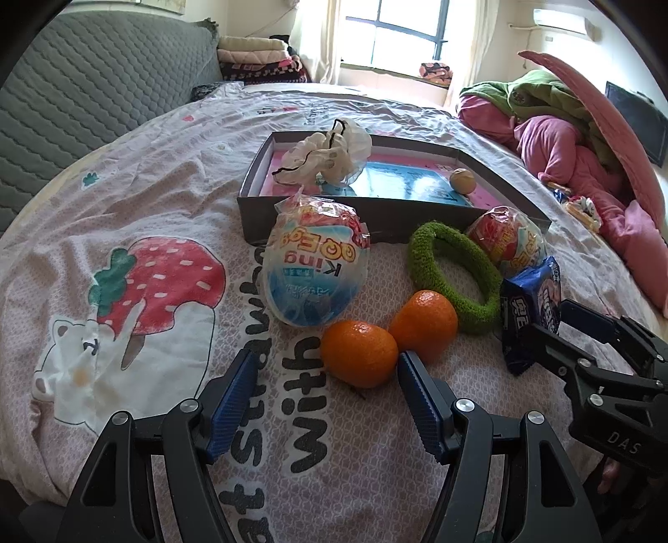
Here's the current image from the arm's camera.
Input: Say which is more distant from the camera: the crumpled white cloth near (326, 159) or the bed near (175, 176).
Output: the bed
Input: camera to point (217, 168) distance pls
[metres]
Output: approx. 0.276 metres
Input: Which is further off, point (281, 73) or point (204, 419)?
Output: point (281, 73)
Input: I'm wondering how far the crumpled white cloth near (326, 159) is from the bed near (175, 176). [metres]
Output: approx. 0.183 metres
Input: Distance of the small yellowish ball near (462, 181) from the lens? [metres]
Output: approx. 0.257 metres
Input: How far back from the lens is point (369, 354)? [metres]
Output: approx. 0.108 metres
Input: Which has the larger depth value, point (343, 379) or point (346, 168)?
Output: point (346, 168)
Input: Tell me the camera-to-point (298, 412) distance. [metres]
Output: approx. 0.107 metres
